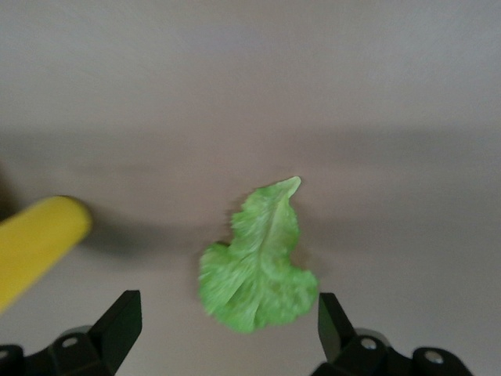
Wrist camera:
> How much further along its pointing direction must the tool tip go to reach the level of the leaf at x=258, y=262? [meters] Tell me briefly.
About 0.120 metres.
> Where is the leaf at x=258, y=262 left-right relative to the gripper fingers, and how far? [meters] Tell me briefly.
Probably 0.018 metres right.
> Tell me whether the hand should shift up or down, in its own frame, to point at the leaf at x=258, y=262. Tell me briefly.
Shift down.
